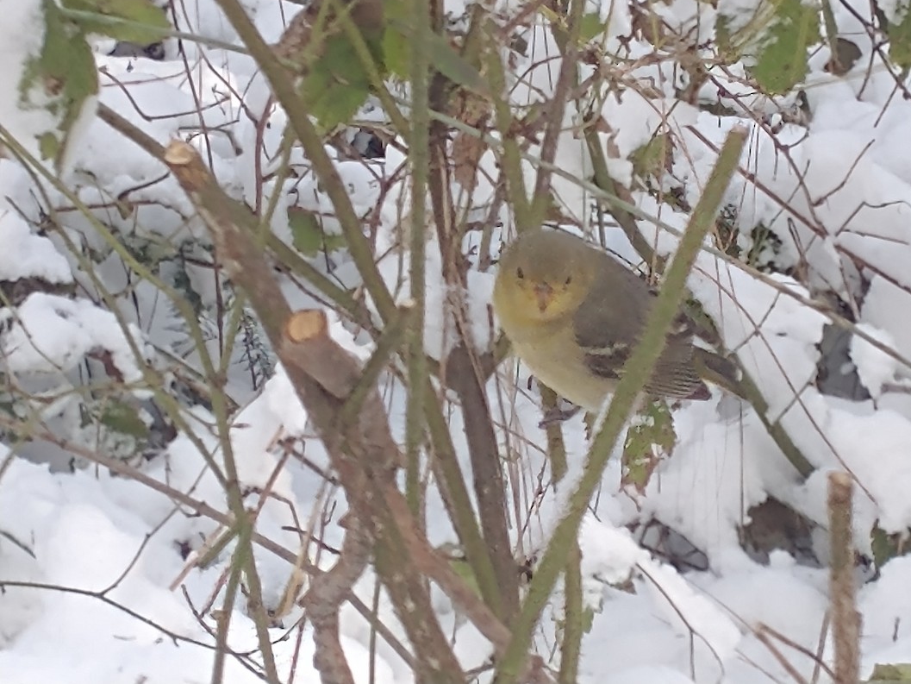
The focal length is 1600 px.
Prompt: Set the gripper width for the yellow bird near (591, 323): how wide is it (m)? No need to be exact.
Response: About 0.06 m.

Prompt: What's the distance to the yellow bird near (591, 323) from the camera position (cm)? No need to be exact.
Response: About 71 cm.

